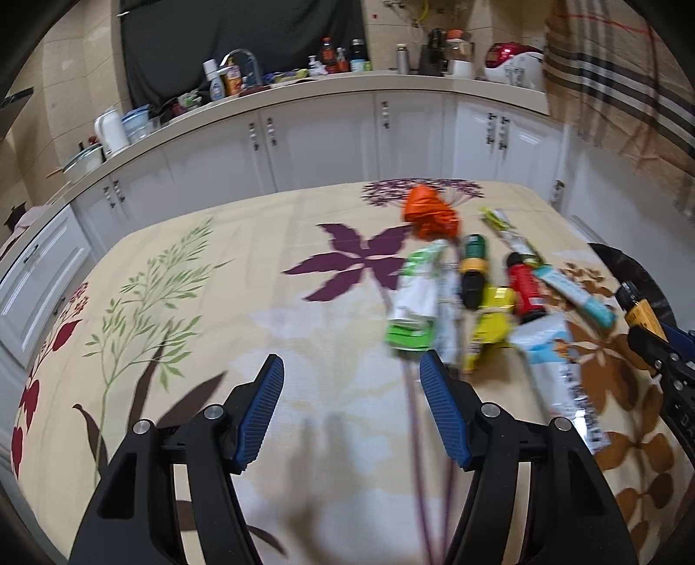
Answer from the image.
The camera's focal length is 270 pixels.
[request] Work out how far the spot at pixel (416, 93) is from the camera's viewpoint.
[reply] 80.5 cm.
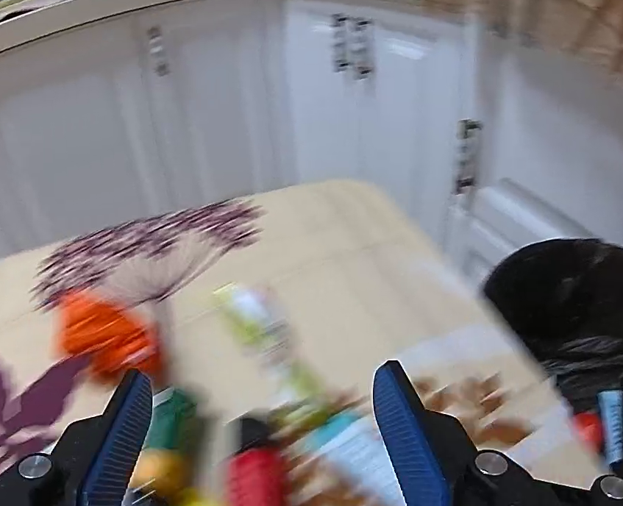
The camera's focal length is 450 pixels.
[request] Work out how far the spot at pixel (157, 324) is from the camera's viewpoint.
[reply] 24.5 cm.
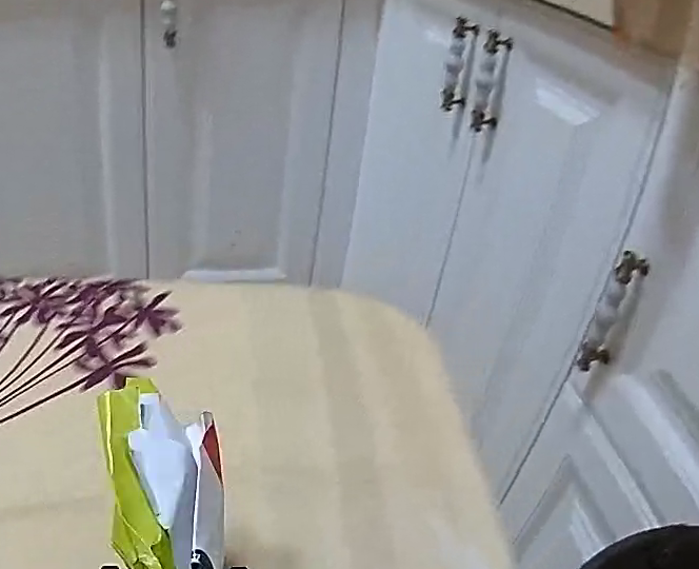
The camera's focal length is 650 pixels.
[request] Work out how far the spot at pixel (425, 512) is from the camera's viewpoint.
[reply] 17.5 cm.
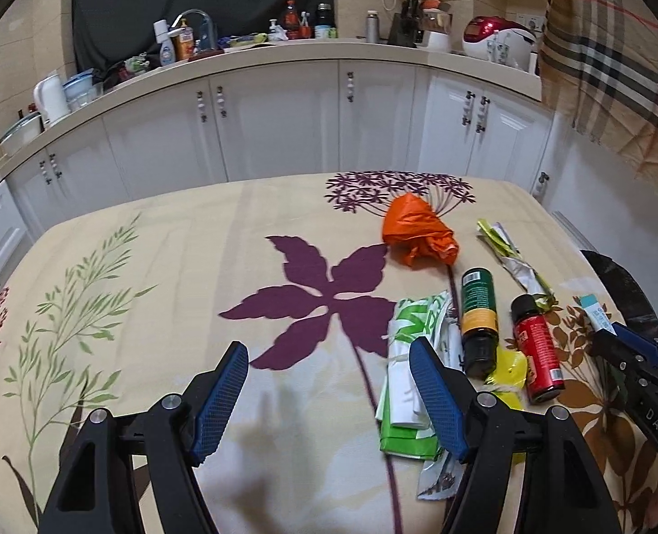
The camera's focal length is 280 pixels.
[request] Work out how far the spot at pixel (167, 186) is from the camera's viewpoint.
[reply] 90.8 cm.
